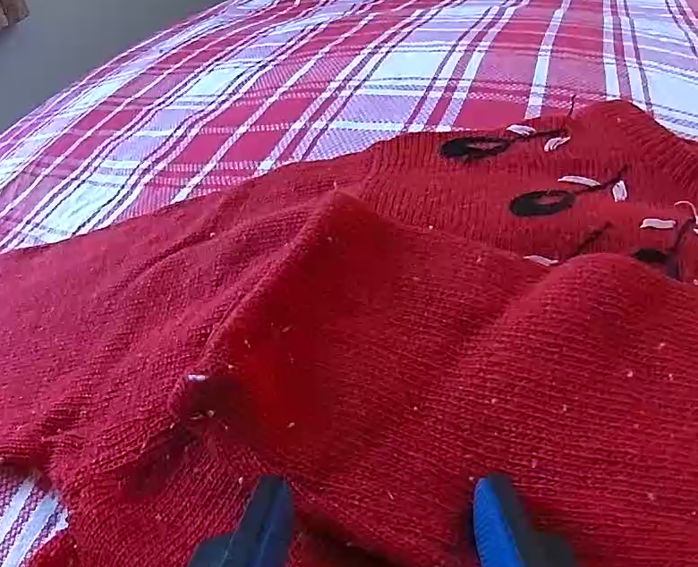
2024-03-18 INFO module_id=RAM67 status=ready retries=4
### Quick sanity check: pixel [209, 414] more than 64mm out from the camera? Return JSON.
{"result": true}

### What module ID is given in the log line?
The module ID in the log line is RAM67.

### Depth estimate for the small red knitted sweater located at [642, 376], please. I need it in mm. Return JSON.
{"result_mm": 123}

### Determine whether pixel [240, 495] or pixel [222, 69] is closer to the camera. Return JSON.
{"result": "pixel [240, 495]"}

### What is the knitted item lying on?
It is lying on a soft surface covered with patterned cloth, which looks like a bed.

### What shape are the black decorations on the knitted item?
They are rounded ovals with thin dark lines extending from them.

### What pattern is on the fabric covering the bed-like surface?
Red and white plaid

